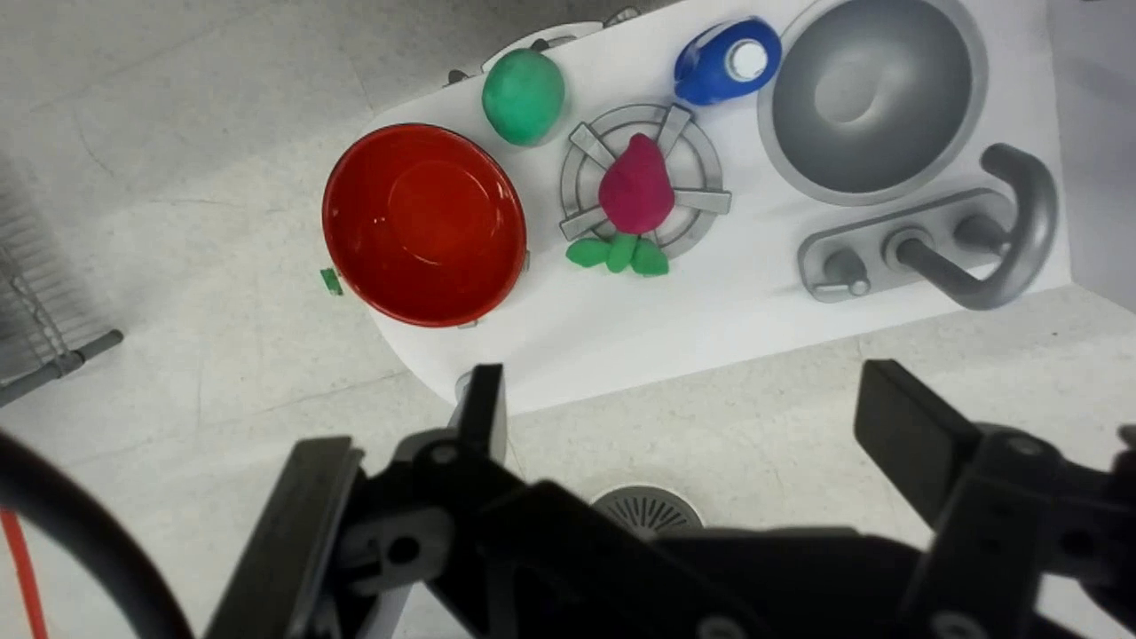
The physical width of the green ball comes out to 0.059 meters.
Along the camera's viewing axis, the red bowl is 0.547 meters out.
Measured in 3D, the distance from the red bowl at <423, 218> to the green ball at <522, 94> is 0.142 meters.
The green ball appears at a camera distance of 0.466 meters.
